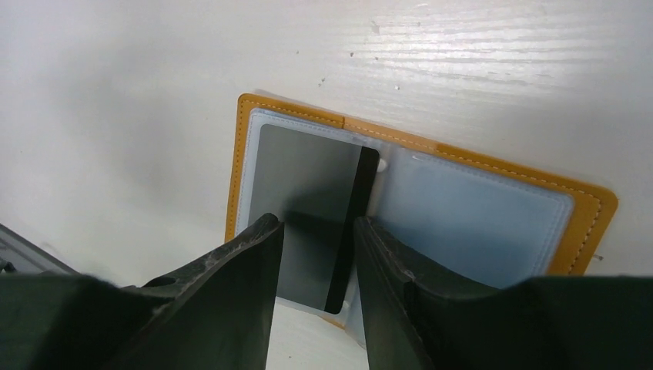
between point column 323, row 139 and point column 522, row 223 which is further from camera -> point column 323, row 139
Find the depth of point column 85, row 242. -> about 29.4 cm
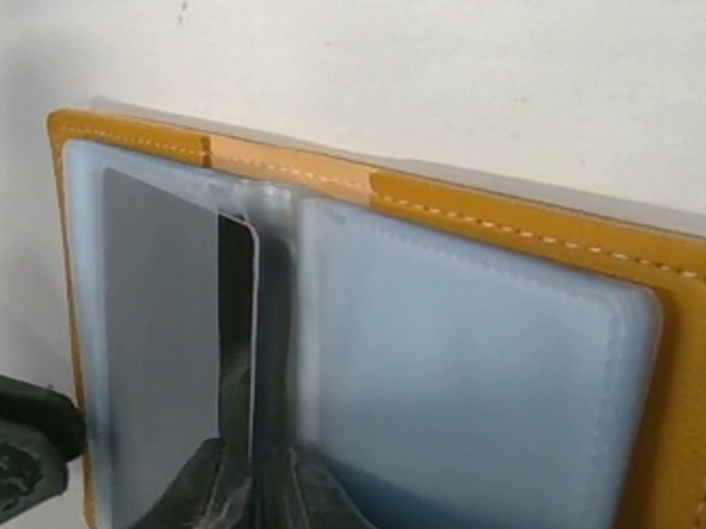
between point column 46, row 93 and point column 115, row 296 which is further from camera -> point column 46, row 93
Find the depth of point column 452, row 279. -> about 11.6 cm
